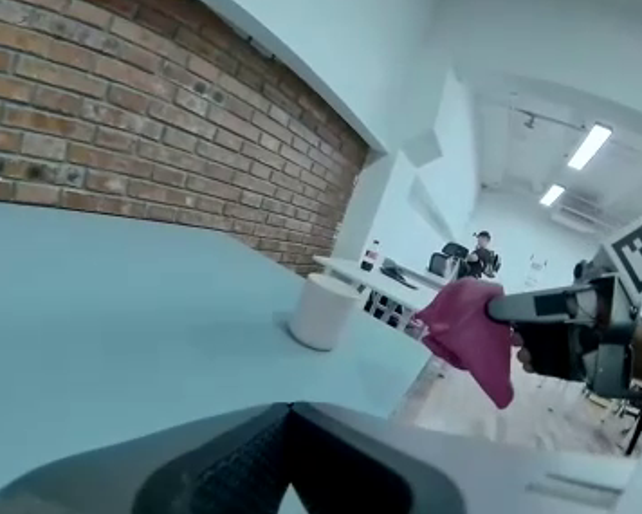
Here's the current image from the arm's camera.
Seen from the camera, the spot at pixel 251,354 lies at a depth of 29.8 cm.
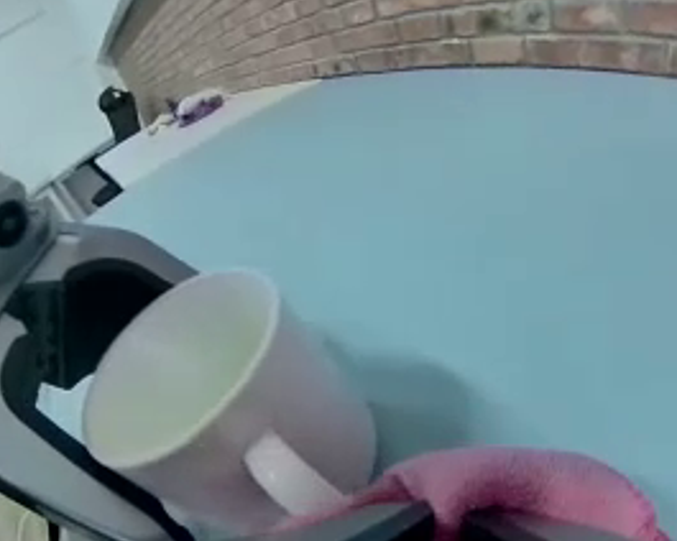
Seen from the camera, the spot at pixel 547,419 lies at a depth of 13.7 cm.
